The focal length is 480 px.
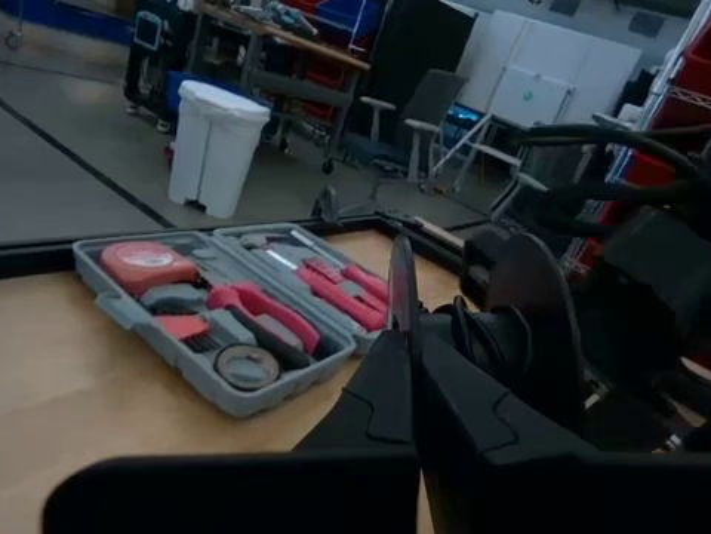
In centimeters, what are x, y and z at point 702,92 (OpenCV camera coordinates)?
(110.0, -55.1, 147.2)

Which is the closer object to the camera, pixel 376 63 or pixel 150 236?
pixel 150 236

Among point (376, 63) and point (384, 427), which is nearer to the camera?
point (384, 427)

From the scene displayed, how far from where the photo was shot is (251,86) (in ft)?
11.084

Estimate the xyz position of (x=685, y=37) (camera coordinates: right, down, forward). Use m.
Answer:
(1.163, -0.808, 1.644)

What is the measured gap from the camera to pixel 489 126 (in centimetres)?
476.4

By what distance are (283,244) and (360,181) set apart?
3.427m

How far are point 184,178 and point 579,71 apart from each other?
3.563m

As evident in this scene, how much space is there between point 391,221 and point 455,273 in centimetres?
13.2

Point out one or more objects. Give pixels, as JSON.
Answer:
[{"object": "disc", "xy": [545, 334]}]

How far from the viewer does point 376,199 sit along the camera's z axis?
11.545ft

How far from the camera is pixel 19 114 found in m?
3.036

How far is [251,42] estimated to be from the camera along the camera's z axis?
3.285m

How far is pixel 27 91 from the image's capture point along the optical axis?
350.8cm

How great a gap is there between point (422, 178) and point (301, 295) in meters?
2.768

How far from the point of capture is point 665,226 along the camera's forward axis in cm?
20.9

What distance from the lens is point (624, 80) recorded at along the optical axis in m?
4.022

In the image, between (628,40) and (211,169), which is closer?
(211,169)
